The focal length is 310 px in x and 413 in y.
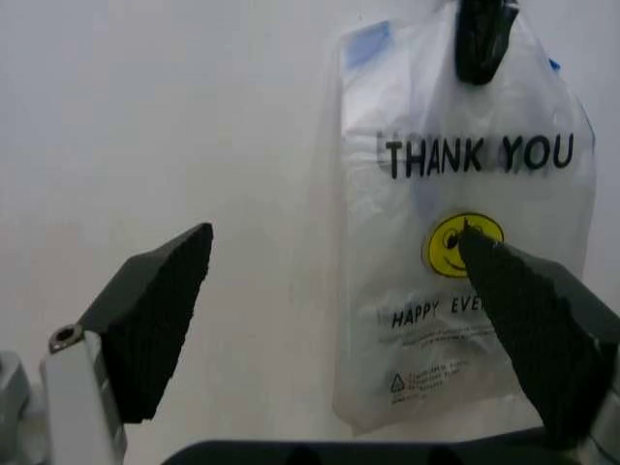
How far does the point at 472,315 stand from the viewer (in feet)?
1.260

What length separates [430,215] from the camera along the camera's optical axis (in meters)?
0.346

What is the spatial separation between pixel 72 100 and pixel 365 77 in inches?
11.03

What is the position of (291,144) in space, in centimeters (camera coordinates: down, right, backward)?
(-7.0, -1.7, -32.6)

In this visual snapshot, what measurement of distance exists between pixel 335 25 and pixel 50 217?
314 mm

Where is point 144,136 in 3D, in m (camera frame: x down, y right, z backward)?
(-0.072, -0.158, -0.304)

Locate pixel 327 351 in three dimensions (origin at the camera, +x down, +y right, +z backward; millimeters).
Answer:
(107, 25, -385)

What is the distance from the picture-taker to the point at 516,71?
34.4 centimetres

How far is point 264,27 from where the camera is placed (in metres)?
0.297

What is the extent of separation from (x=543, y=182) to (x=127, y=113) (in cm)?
45.7

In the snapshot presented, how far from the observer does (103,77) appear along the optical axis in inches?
11.31

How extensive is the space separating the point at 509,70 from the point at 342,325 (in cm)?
28.0

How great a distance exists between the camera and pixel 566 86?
1.208 feet

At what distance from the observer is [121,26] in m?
0.280

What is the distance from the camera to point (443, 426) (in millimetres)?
421

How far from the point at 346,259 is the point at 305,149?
0.096 m

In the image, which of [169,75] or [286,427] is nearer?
[169,75]

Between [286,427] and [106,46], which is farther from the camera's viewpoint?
[286,427]

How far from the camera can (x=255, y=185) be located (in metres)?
0.330

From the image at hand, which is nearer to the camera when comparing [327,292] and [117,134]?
[117,134]

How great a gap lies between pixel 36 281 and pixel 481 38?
49.7 cm
